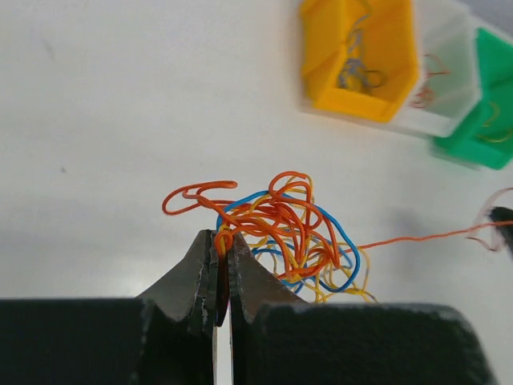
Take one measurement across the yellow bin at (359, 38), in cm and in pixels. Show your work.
Actual size ≈ 13.8 cm
Opposite edges: (304, 61), (418, 61)
Size in the image = 418 - 304 = 114 px
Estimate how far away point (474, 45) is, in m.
0.475
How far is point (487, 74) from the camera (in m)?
0.557
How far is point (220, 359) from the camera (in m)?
0.344
